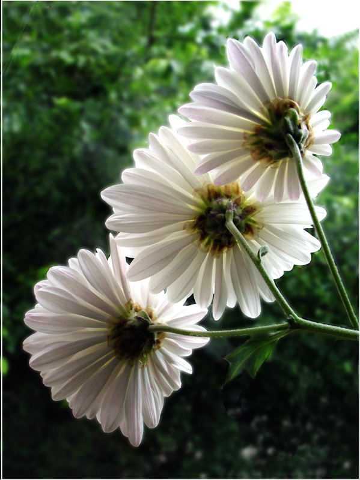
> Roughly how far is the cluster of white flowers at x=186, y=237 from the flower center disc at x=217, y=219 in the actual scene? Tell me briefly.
They're about 1.0 centimeters apart.
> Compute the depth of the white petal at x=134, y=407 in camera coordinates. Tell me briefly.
That's 19.6 centimeters.
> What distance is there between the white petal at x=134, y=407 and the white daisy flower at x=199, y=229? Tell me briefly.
It's about 5.1 centimeters.
